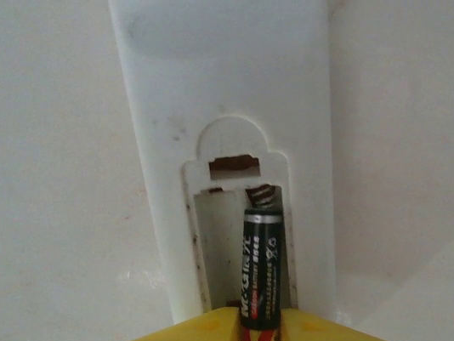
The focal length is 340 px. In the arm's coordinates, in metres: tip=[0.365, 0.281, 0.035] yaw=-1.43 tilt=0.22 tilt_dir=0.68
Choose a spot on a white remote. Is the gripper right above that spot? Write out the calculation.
White remote: pixel (233, 111)
Where the gripper would land: (260, 323)
Offset right in the image ≈ -0.007 m
Offset up in the image ≈ 0.058 m
Image right, in the arm's axes = (cos(yaw), sin(yaw)) = (cos(-1.43), sin(-1.43)) = (0.140, -0.990)
Image up, in the arm's axes = (-sin(yaw), cos(yaw)) = (0.990, 0.140)
Move = offset right × image right + offset up × image up = -0.007 × (0.140, -0.990) + 0.058 × (0.990, 0.140) = (0.056, 0.015) m
Goal = tip + move = (0.365, 0.281) + (0.056, 0.015) = (0.421, 0.296) m
Distance to move = √(0.056² + 0.015²) = 0.058 m
Lined up (within 0.02 m)? 0.058 ≥ 0.02, so no
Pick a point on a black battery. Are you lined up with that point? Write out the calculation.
Black battery: pixel (262, 272)
Where the gripper would land: (260, 323)
Offset right in the image ≈ 0.001 m
Offset up in the image ≈ 0.019 m
Image right, in the arm's axes = (cos(yaw), sin(yaw)) = (cos(-1.43), sin(-1.43)) = (0.140, -0.990)
Image up, in the arm's axes = (-sin(yaw), cos(yaw)) = (0.990, 0.140)
Move = offset right × image right + offset up × image up = 0.001 × (0.140, -0.990) + 0.019 × (0.990, 0.140) = (0.019, 0.002) m
Goal = tip + move = (0.365, 0.281) + (0.019, 0.002) = (0.384, 0.283) m
Distance to move = √(0.019² + 0.002²) = 0.019 m
Lined up (within 0.02 m)? 0.019 < 0.02, so yes
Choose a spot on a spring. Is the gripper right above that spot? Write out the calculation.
Spring: pixel (262, 194)
Where the gripper would land: (260, 323)
Offset right in the image ≈ 0.000 m
Offset up in the image ≈ 0.037 m
Image right, in the arm's axes = (cos(yaw), sin(yaw)) = (cos(-1.43), sin(-1.43)) = (0.140, -0.990)
Image up, in the arm's axes = (-sin(yaw), cos(yaw)) = (0.990, 0.140)
Move = offset right × image right + offset up × image up = 0.000 × (0.140, -0.990) + 0.037 × (0.990, 0.140) = (0.037, 0.005) m
Goal = tip + move = (0.365, 0.281) + (0.037, 0.005) = (0.402, 0.286) m
Distance to move = √(0.037² + 0.005²) = 0.037 m
Lined up (within 0.02 m)? 0.037 ≥ 0.02, so no
